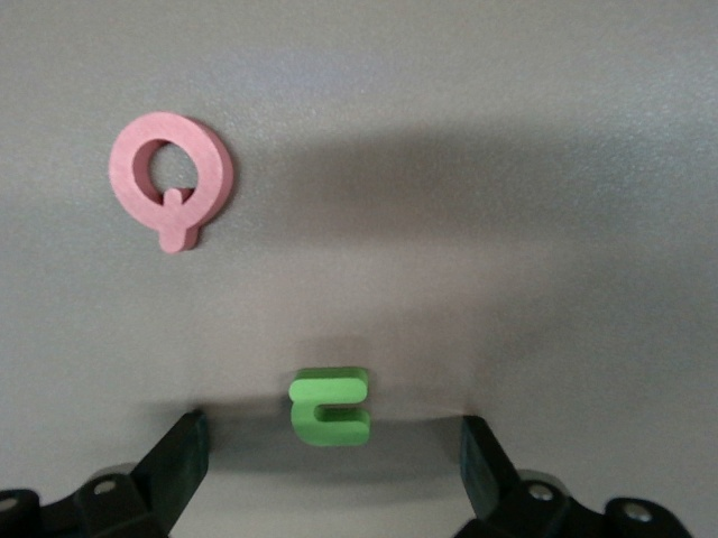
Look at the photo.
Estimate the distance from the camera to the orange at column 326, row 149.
Not in frame.

I want to know how far point column 196, row 341 is from the camera.
139mm.

I'd like the distance from the camera to the green letter at column 328, row 387.
133mm.

